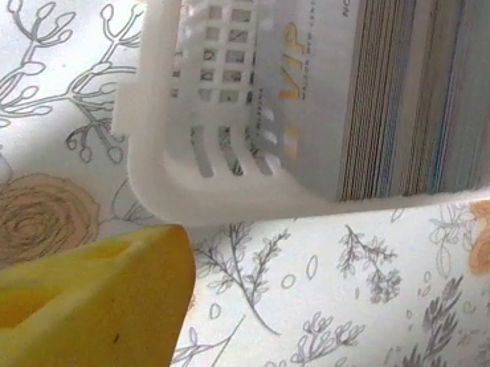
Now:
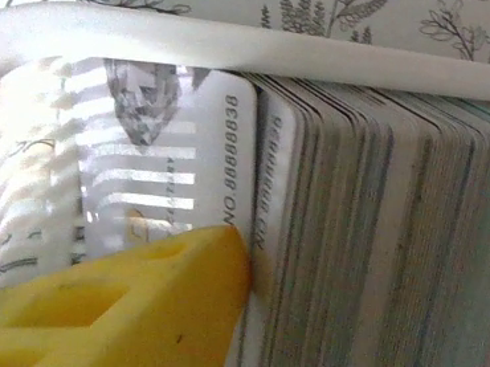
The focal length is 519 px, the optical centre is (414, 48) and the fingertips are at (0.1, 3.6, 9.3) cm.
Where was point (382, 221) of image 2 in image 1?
out of view
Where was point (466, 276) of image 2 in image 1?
[472, 43]
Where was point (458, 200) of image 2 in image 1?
out of view
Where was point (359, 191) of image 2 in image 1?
out of view
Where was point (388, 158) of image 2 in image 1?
out of view
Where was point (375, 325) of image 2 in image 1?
[419, 65]
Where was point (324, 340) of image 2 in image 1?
[389, 68]
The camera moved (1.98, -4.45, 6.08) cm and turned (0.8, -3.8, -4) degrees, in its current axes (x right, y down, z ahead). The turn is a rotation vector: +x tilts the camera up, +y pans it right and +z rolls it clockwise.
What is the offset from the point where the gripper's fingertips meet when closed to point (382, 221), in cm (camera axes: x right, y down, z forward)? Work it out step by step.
Match in image 1: out of view, so can't triangulate
Depth ≈ 9.2 cm
Right of the camera = (x − centre x) × depth ÷ focal length = (382 − 414) × 9.2 ÷ 519 = -0.6 cm
Down from the camera = (y − centre y) × depth ÷ focal length = (221 − 48) × 9.2 ÷ 519 = 3.1 cm
From the fingertips = (right, down, depth) − fingertips = (-0.6, 3.1, 9.2) − (0.1, 3.6, 9.3) = (-0.7, -0.5, -0.1) cm
Would the fingertips close on that exact spot? yes
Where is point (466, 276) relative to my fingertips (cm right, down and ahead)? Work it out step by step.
Match in image 1: (472, 43)
Lens distortion: small
Without the rotation = (472, 43) rotated by (-0.8, 3.8, 4) degrees = (507, 56)
Parallax in y = 56 − 276 = -220 px
Pixels from centre = 56 − 48 = 8 px
Depth = (focal length × move down − pixels from centre × move ahead) ÷ parallax = (519 × (-4.45) − 8 × 6.08) ÷ (-220) = (-2309.55 − 48.64) ÷ (-220) = -2358.19 ÷ (-220) = 10.7 cm
Right of the camera = (x − centre x) × depth ÷ focal length = (466 − 414) × 10.7 ÷ 519 = 1.1 cm
Down from the camera = (y − centre y) × depth ÷ focal length = (276 − 48) × 10.7 ÷ 519 = 4.7 cm
From the fingertips = (right, down, depth) − fingertips = (1.1, 4.7, 10.7) − (0.1, 3.6, 9.3) = (1.0, 1.1, 1.4) cm
Would the fingertips close on that exact spot? maybe
